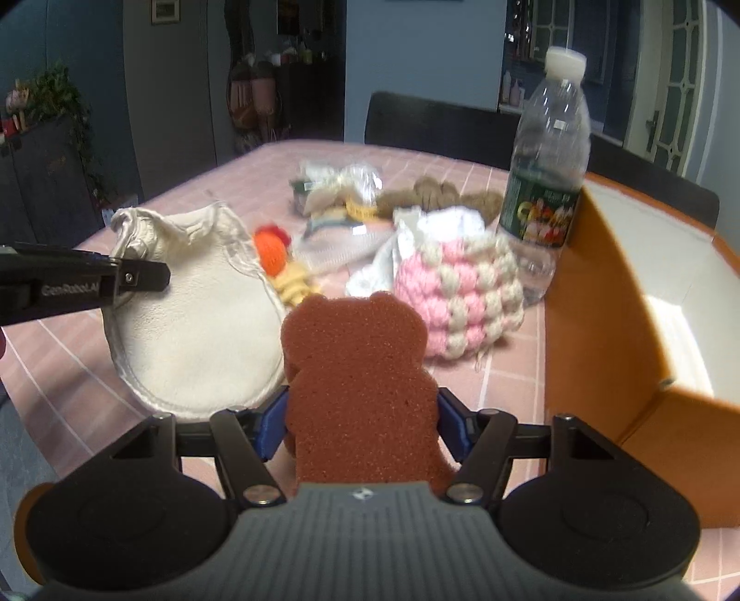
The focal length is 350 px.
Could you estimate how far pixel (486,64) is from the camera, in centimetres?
Estimated at 138.1 cm.

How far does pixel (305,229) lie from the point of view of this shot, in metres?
About 0.371 m from the camera.

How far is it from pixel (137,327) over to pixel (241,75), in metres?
Roughly 3.106 m in a straight line.

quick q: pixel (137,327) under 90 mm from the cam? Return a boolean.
false

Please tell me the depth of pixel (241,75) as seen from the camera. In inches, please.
It's 90.4 in away.

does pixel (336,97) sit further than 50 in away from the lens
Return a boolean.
true

